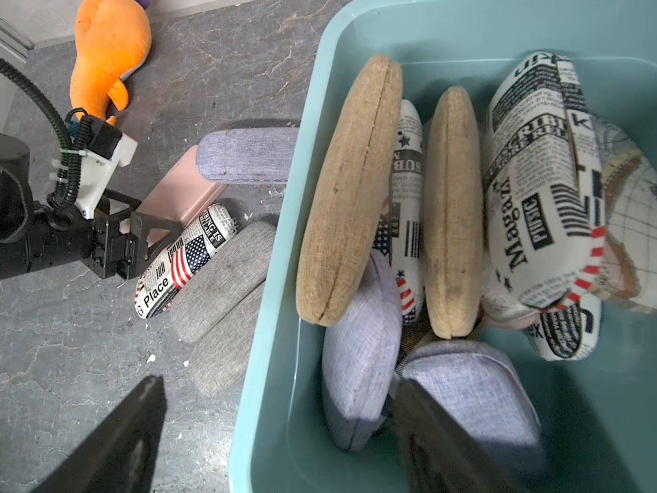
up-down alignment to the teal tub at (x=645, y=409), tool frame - 8.6 cm down
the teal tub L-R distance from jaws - 20.6 cm to the right
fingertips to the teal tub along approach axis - 5.3 cm
